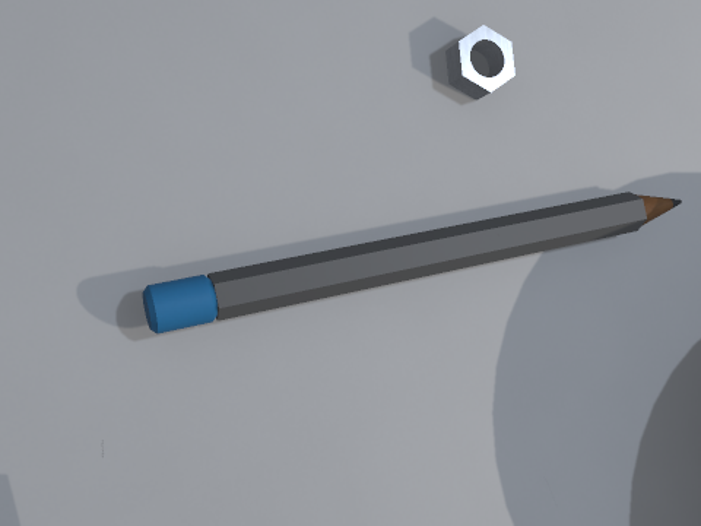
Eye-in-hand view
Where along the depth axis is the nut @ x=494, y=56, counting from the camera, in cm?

Approx. 18.7 cm.

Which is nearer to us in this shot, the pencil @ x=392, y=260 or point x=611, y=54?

The pencil @ x=392, y=260.

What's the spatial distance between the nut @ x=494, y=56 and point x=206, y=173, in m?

Approx. 0.069 m.

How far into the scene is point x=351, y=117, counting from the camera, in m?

Approx. 0.178 m.

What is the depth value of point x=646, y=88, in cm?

Approx. 20.4 cm.

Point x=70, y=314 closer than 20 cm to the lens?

Yes.

